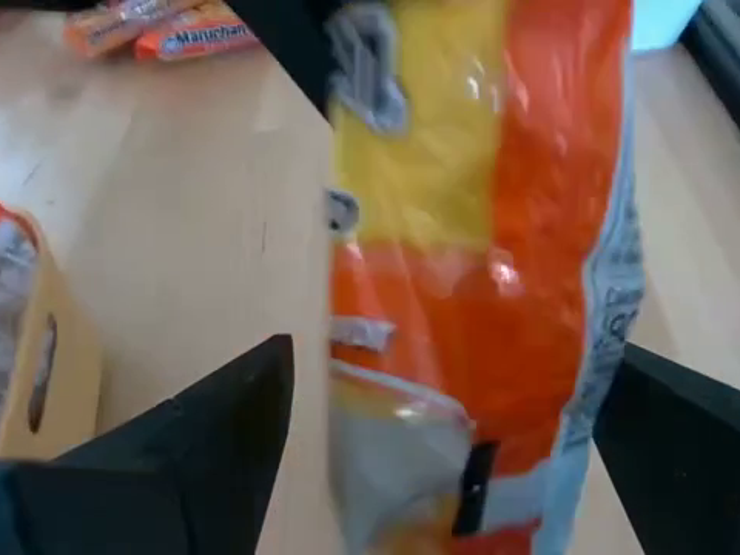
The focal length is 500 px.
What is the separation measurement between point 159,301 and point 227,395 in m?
0.218

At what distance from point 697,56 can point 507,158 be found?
0.423 meters

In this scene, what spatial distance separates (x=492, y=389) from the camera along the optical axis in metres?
0.070

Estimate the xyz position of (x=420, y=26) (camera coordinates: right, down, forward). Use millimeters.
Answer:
(6, -31, 63)

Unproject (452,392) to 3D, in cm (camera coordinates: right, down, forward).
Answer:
(1.2, 1.6, 7.0)

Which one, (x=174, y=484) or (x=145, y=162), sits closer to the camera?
(x=174, y=484)

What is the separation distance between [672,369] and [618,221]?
31 millimetres

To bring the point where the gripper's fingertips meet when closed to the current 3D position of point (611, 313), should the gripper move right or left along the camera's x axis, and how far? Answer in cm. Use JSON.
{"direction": "right", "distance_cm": 2.2}

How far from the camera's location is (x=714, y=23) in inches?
14.99

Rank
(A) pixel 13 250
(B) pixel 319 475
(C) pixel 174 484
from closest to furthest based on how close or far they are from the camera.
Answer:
1. (C) pixel 174 484
2. (A) pixel 13 250
3. (B) pixel 319 475

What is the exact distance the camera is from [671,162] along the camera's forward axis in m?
0.321

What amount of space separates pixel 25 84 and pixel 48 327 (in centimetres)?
31.1

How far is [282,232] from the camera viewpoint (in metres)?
0.299

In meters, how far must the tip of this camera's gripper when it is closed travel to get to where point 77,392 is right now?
0.173

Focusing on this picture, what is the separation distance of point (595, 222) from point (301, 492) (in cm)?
18.7

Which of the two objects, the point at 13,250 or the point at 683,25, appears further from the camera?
the point at 683,25

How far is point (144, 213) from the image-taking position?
31.2 centimetres

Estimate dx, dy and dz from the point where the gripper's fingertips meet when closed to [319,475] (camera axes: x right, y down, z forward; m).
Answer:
(-0.034, 0.067, 0.109)

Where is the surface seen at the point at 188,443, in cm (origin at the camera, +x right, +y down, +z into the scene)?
(-2.3, 2.1, 6.4)

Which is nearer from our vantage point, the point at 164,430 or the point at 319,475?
the point at 164,430

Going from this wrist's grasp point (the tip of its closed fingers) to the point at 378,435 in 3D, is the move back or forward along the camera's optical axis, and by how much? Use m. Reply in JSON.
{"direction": "back", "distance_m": 0.035}

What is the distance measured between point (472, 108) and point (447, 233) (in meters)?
0.016

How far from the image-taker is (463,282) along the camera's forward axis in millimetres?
67

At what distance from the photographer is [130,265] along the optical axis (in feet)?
0.949

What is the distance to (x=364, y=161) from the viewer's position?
0.070m

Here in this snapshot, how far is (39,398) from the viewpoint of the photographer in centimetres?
17.6

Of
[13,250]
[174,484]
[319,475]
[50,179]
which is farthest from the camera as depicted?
[50,179]
